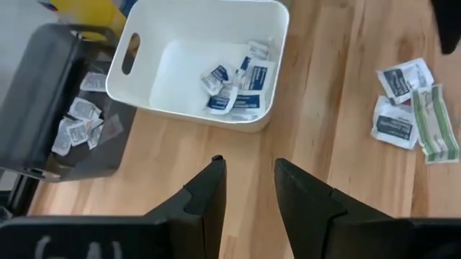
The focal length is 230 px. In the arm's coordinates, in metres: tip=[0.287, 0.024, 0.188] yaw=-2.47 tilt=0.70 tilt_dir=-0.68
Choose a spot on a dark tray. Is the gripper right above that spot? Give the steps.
Dark tray: at (43, 79)
Going straight down, the gripper lands at: (269, 196)
Offset right in the image ≈ -0.311 m
Offset up in the image ≈ 0.164 m
Image right, in the arm's axes = (cos(yaw), sin(yaw)) = (cos(-2.47), sin(-2.47)) = (-0.783, -0.622)
Image up, in the arm's axes = (-sin(yaw), cos(yaw)) = (0.622, -0.783)
Move = offset right × image right + offset up × image up = -0.311 × (-0.783, -0.622) + 0.164 × (0.622, -0.783) = (0.346, 0.065) m
New position = tip + move = (0.287, 0.024) + (0.346, 0.065) = (0.633, 0.089) m
Length of the move = √(0.346² + 0.065²) = 0.352 m
Lined up (within 0.02 m)? 0.352 ≥ 0.02, so no
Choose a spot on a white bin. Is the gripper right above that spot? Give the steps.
White bin: at (130, 53)
Going straight down, the gripper lands at: (269, 196)
Offset right in the image ≈ -0.162 m
Offset up in the image ≈ 0.174 m
Image right, in the arm's axes = (cos(yaw), sin(yaw)) = (cos(-2.47), sin(-2.47)) = (-0.783, -0.622)
Image up, in the arm's axes = (-sin(yaw), cos(yaw)) = (0.622, -0.783)
Move = offset right × image right + offset up × image up = -0.162 × (-0.783, -0.622) + 0.174 × (0.622, -0.783) = (0.235, -0.035) m
New position = tip + move = (0.287, 0.024) + (0.235, -0.035) = (0.522, -0.011) m
Length of the move = √(0.235² + (-0.035)²) = 0.238 m
Lined up (within 0.02 m)? 0.238 ≥ 0.02, so no
